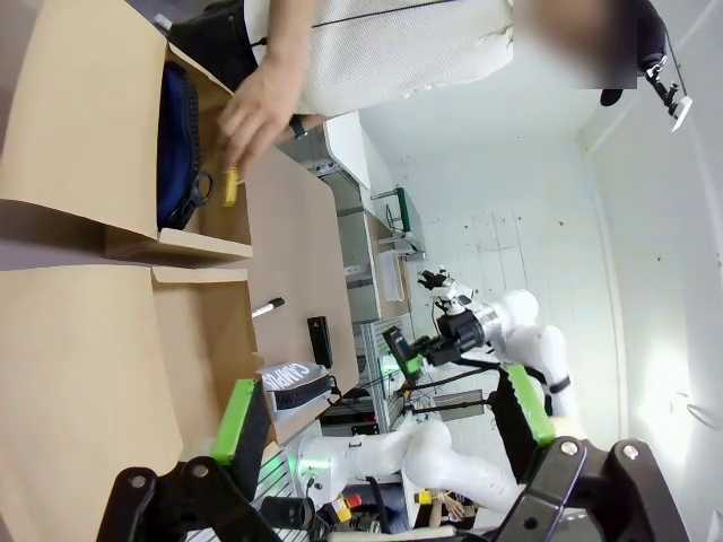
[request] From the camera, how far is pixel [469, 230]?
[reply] 3.362 meters or so.
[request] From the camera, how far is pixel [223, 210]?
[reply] 0.550 meters or so.
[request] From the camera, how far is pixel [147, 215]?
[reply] 0.341 meters or so.
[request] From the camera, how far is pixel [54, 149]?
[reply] 0.227 meters or so.
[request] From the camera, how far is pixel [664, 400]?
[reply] 2.096 meters or so.
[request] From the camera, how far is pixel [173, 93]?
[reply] 0.388 meters or so.
